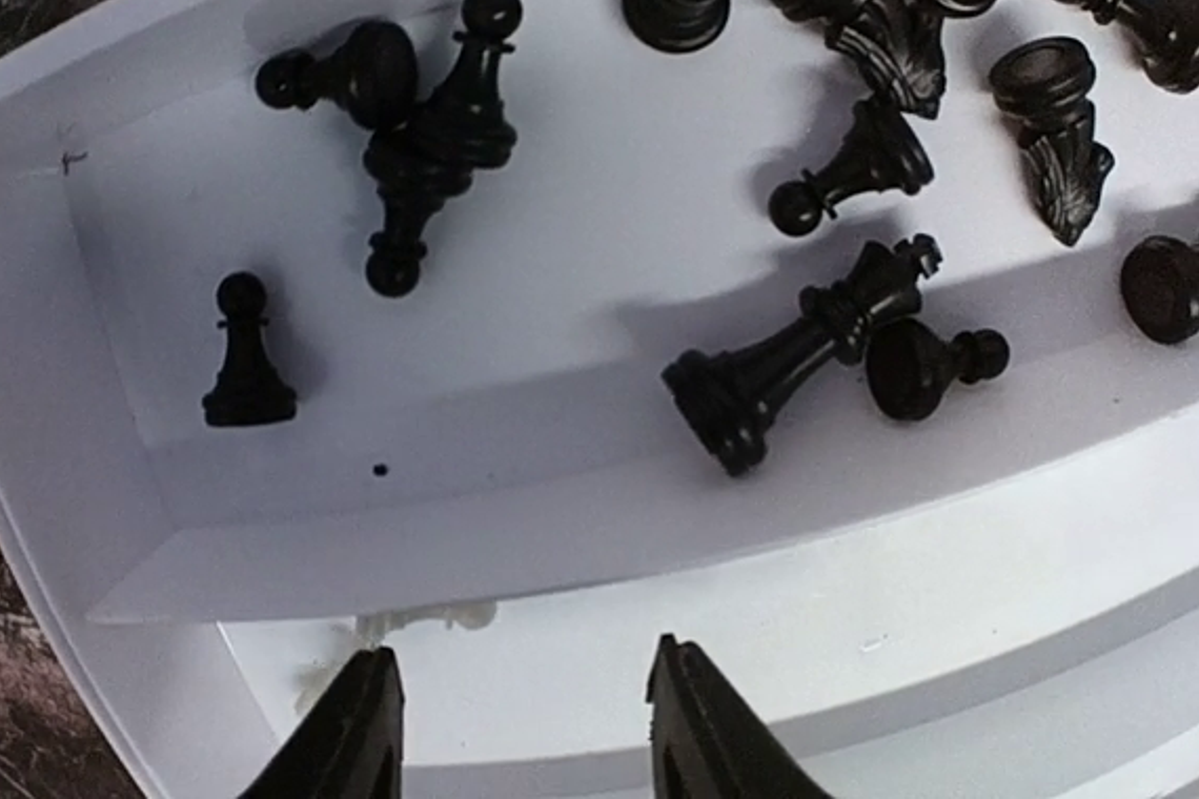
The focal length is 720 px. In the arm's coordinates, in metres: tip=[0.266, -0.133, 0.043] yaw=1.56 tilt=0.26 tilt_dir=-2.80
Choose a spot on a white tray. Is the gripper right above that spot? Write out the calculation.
White tray: pixel (928, 568)
Spot straight below the gripper: (540, 579)
Error right in the picture ~ 0.072 m
Error up in the picture ~ 0.000 m
Picture right, in the arm's axes = (cos(yaw), sin(yaw)) = (cos(1.56), sin(1.56)) = (0.011, 1.000)
Picture up, in the arm's axes = (-sin(yaw), cos(yaw)) = (-1.000, 0.011)
Move = error right * picture right + error up * picture up = 0.072 * (0.011, 1.000) + 0.000 * (-1.000, 0.011) = (0.001, 0.072) m
New position = tip + move = (0.266, -0.133) + (0.001, 0.072) = (0.267, -0.061) m
Distance to move = sqrt(0.001**2 + 0.072**2) = 0.072 m
Lined up (within 0.02 m)? 0.072 >= 0.02, so no
